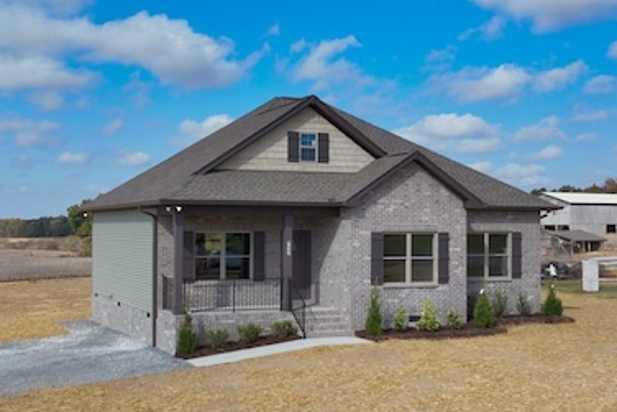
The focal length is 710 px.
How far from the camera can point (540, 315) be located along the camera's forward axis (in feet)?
72.8

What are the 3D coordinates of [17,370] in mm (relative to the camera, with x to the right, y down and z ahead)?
(-6321, 3563, 15175)

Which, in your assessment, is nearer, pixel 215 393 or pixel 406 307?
pixel 215 393

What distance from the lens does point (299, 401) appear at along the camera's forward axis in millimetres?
12109

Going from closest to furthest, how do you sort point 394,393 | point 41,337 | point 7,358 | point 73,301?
point 394,393 < point 7,358 < point 41,337 < point 73,301

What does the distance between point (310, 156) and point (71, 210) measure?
2283 inches

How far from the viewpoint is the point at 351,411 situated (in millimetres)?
11468

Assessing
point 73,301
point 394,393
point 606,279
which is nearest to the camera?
point 394,393

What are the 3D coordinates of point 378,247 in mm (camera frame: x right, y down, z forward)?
(1836, 1092, 18998)

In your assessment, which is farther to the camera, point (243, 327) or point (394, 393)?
point (243, 327)

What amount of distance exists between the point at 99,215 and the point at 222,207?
28.1 ft

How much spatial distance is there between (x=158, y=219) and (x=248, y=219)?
2.45 m

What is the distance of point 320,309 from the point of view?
1873 cm

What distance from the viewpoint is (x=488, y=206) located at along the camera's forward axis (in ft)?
69.5

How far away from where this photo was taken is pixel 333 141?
2115 cm

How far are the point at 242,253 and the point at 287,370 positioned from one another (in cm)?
554

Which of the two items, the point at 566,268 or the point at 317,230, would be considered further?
the point at 566,268

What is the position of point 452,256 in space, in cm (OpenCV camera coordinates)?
(394, 141, 1983)

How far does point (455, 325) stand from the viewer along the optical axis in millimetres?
19473

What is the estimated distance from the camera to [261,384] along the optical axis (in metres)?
13.3

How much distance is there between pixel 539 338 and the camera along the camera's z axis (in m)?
18.8

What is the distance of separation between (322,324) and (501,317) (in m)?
6.23

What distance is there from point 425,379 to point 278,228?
7334 millimetres
